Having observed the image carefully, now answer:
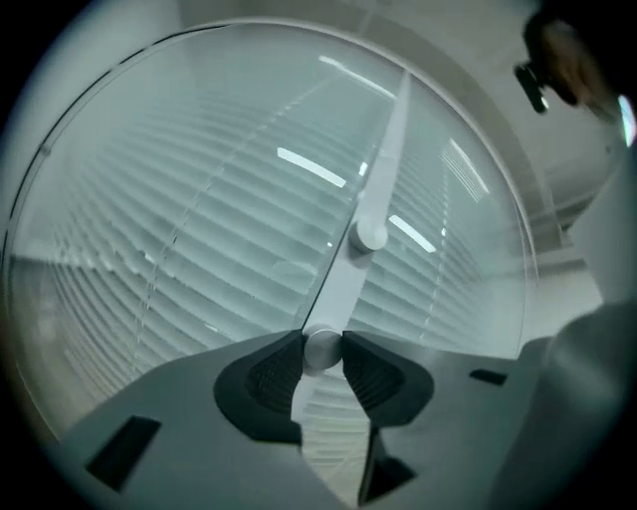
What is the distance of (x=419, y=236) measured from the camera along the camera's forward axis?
0.21m

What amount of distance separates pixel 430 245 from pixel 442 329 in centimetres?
14.3

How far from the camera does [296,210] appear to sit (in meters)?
0.16

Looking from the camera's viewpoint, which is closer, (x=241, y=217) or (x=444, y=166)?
(x=241, y=217)

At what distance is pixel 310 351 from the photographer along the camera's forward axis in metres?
0.10

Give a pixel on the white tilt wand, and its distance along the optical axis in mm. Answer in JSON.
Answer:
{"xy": [342, 283], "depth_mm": 124}

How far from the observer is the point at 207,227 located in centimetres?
13.6

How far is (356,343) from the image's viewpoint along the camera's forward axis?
0.09 meters

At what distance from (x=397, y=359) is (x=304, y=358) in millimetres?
76

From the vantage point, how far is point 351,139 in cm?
20.9

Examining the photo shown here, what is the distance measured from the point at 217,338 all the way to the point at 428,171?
1.448 feet

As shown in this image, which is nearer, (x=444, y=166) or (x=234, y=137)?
(x=234, y=137)

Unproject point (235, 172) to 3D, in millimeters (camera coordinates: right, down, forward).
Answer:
(-103, -100, 155)

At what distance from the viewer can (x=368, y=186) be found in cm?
14.4

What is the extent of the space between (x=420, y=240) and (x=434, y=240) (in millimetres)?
39

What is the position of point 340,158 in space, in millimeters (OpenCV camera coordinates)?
(30, -140, 195)

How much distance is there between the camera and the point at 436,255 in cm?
21.3

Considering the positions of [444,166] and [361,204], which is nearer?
[361,204]
